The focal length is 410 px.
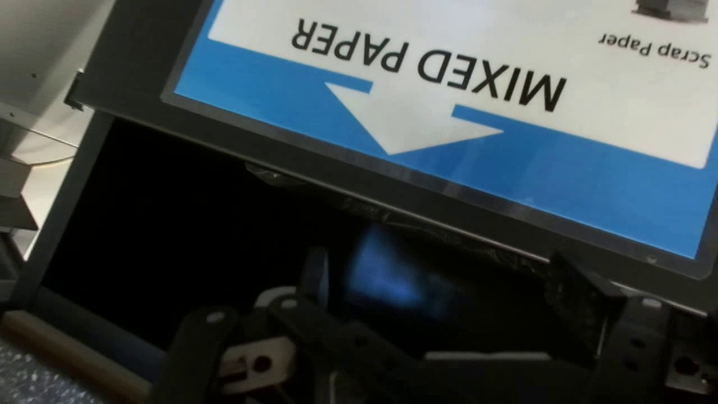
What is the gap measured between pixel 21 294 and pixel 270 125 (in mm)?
207

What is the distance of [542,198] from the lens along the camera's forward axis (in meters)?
0.191

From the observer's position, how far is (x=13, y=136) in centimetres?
57.1

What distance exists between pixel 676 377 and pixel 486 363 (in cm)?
6.0

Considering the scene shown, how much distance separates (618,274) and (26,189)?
25.28 inches

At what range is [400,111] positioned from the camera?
213mm

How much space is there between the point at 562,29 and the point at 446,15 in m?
0.057

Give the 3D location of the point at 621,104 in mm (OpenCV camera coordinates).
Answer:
(120, -46, 189)

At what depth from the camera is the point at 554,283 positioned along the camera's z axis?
154 mm

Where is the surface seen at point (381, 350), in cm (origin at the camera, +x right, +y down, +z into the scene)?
(0.4, 3.1, 8.8)

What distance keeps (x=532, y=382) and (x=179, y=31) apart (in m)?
0.266

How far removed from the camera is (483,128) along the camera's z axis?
202 mm

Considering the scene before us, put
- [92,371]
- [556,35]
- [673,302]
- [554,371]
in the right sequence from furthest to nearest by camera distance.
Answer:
[92,371], [556,35], [673,302], [554,371]

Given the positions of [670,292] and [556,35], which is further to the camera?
[556,35]

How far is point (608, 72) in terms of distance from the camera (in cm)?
19.3

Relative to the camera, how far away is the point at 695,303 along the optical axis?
171 mm

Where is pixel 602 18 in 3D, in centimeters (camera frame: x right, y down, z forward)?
(11.6, -8.9, 19.8)

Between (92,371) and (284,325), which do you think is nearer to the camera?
(284,325)

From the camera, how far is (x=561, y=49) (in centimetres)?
20.0

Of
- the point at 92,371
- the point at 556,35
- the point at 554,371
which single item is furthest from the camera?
the point at 92,371

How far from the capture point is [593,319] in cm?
12.9

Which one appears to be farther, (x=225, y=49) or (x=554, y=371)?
(x=225, y=49)

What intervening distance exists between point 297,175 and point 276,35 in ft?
0.278
